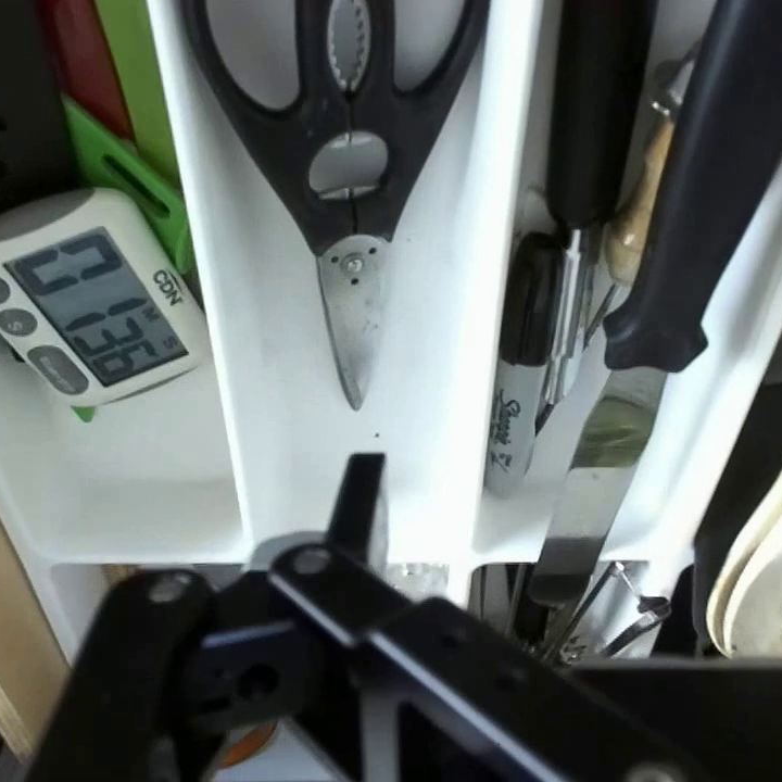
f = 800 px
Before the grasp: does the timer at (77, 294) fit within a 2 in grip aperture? No.
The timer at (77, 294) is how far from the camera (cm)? ~26.7 cm.
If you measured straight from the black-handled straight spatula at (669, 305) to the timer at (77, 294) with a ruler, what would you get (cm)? ~19.3 cm.
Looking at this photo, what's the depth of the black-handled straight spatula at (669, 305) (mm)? ~242 mm.
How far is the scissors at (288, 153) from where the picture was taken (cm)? ~23.3 cm.
